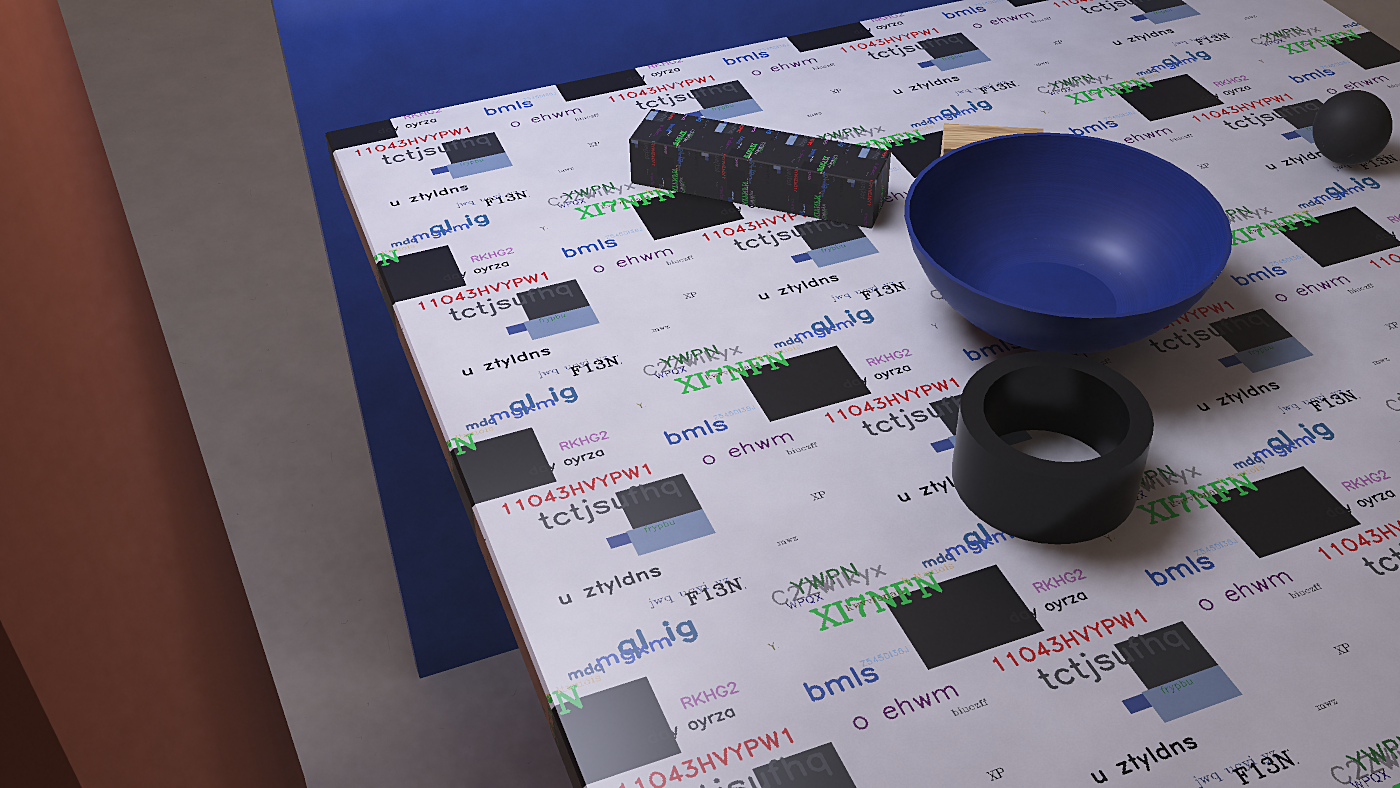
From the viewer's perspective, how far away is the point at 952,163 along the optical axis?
96.1cm

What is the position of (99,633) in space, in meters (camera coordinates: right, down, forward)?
(-0.172, 0.069, 0.438)

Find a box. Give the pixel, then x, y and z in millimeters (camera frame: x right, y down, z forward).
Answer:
(760, 167), at (40, -150, 1010)

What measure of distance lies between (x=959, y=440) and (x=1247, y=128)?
1.451 feet

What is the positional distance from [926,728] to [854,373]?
255 millimetres

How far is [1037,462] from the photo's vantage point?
0.774m

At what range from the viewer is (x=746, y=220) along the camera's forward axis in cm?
102.1

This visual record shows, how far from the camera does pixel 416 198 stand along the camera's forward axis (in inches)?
41.21

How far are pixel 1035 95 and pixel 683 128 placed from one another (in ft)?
0.926

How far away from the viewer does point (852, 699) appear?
0.724m

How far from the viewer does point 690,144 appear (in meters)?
1.025

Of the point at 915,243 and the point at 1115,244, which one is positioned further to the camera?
the point at 1115,244

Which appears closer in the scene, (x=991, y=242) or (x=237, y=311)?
(x=991, y=242)

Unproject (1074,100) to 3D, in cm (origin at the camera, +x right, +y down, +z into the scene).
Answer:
(27.8, -21.8, 113.1)

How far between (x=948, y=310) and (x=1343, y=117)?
322mm

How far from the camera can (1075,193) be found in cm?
98.1

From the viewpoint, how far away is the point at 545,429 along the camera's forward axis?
0.869 metres

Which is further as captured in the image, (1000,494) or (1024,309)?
(1024,309)
